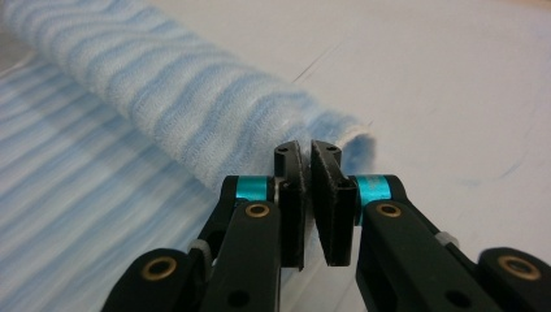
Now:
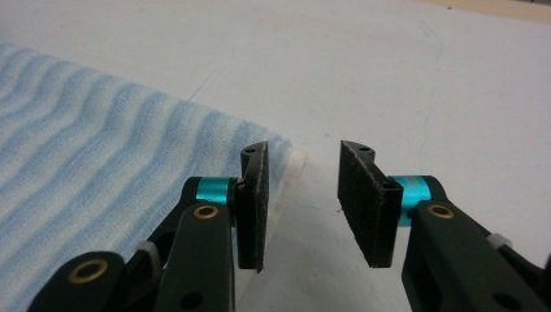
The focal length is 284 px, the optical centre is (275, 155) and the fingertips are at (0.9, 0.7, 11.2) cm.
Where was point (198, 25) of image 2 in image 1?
[313, 9]
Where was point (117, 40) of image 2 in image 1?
[242, 15]
